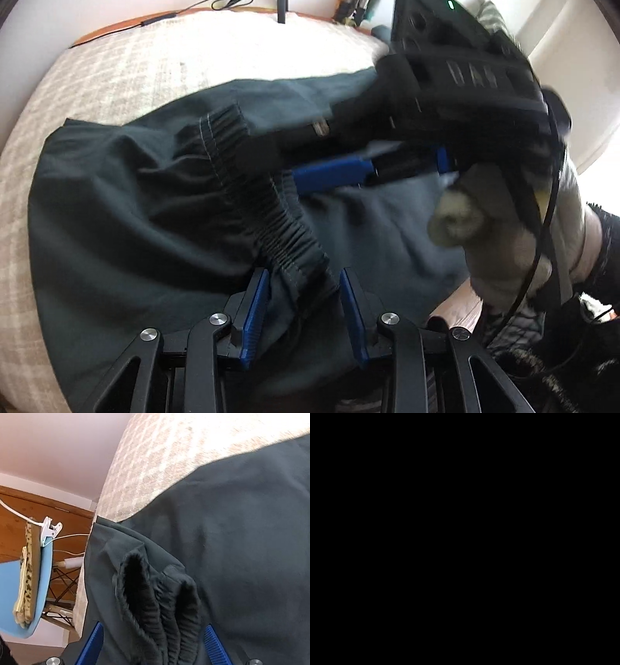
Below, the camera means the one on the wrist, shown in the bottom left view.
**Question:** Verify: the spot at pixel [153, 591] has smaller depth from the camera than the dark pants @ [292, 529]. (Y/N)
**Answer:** N

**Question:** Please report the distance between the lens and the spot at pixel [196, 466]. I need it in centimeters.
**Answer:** Depth: 15.7 centimeters.

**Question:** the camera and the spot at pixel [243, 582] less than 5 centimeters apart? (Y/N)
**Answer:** N

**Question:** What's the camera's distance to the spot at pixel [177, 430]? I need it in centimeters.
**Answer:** Roughly 21.1 centimeters.

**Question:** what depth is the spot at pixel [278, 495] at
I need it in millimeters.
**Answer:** About 88 millimeters from the camera.

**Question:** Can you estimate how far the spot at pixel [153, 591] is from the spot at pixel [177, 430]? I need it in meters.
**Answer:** That's roughly 0.194 meters.

